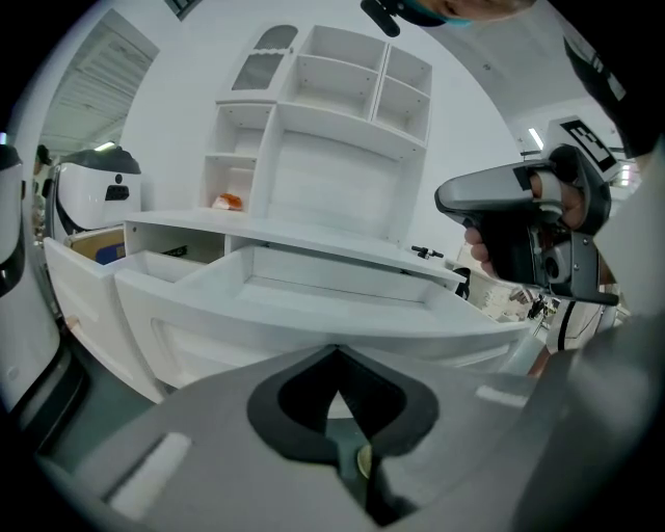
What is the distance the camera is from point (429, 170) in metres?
0.775

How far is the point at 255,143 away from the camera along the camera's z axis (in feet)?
2.124

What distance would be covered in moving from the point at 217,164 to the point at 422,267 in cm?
90.5

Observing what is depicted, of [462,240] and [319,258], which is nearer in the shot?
[319,258]

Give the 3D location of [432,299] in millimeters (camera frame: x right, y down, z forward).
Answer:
(296, 97, 421)

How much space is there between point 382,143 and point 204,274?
0.863m

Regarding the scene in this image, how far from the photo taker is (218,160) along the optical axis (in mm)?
517

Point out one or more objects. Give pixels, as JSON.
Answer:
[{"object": "white shelf hutch", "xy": [334, 115]}]

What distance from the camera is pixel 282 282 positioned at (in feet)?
1.227

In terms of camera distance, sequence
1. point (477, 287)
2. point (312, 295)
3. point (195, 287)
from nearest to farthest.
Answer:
point (195, 287)
point (312, 295)
point (477, 287)

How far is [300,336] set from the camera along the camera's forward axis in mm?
106

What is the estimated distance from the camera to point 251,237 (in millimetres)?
264

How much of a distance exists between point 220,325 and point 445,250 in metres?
1.250

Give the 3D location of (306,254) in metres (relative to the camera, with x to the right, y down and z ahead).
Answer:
(-0.068, -0.033, 0.375)

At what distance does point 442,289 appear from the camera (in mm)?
396

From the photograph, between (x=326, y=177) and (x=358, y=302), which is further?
(x=326, y=177)

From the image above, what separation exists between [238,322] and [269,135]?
0.721 metres

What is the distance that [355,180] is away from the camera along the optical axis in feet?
2.545
